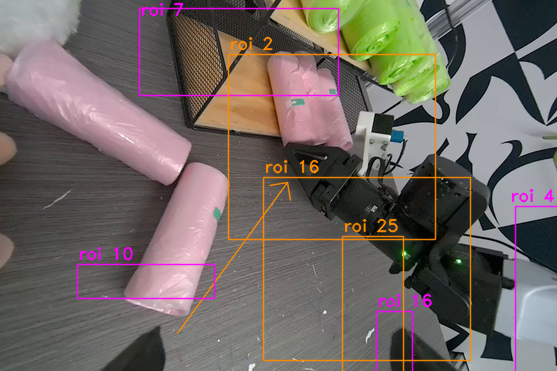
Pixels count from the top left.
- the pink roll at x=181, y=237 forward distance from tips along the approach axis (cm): 13.0
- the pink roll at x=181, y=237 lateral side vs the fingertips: left
